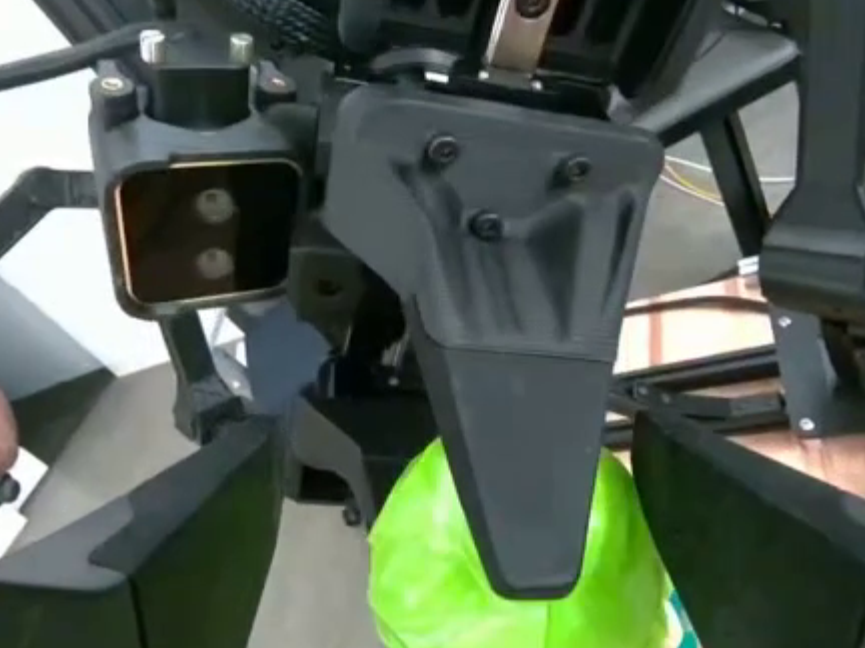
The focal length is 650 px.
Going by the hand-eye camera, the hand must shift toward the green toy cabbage down.
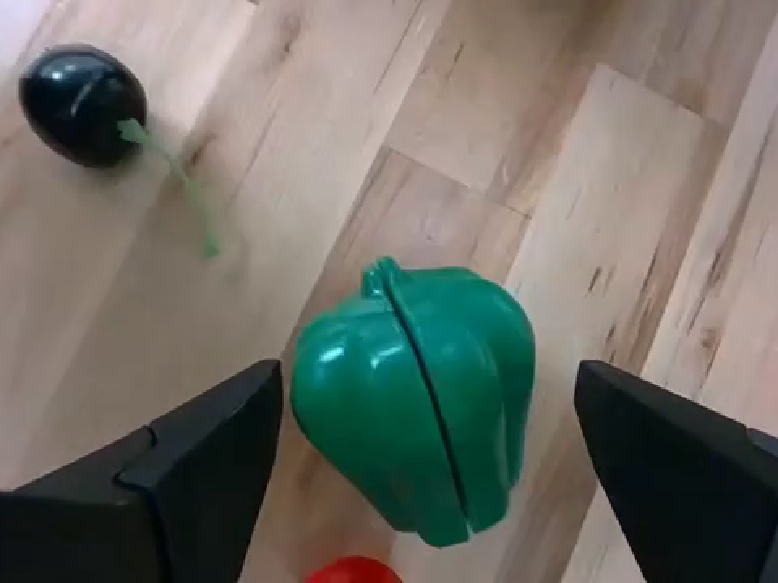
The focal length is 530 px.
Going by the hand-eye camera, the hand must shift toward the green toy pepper up.
